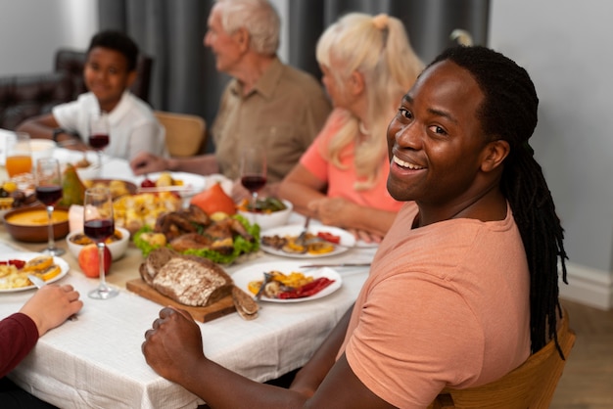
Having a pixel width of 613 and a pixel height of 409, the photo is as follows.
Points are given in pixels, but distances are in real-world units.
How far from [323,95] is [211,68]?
1.93 meters

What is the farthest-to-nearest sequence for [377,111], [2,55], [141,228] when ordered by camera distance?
[2,55]
[377,111]
[141,228]

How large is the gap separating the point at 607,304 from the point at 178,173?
6.84ft

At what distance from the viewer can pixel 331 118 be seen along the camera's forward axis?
9.16 ft

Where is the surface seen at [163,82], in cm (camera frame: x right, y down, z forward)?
(-99, -85, 534)

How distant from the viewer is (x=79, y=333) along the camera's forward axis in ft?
5.20

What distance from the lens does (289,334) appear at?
1.65m

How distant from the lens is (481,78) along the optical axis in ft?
4.22

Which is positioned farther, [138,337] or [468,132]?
[138,337]

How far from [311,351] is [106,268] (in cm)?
56

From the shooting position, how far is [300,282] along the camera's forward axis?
182 centimetres

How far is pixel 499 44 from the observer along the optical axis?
12.2 feet

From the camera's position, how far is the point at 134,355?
4.89 feet

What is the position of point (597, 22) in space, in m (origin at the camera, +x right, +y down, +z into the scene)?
(1.28, -0.80, 3.38)

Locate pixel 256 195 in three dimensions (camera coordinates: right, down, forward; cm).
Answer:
(-15, -3, 236)

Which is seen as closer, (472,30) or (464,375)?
(464,375)

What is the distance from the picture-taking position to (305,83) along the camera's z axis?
11.0 ft

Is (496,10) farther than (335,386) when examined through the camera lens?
Yes

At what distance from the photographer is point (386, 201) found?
8.29 feet

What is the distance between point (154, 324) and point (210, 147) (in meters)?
3.78

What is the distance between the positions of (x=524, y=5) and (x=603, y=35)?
1.35 ft

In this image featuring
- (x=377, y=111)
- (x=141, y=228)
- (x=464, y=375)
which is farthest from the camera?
(x=377, y=111)

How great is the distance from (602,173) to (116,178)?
2.15 metres
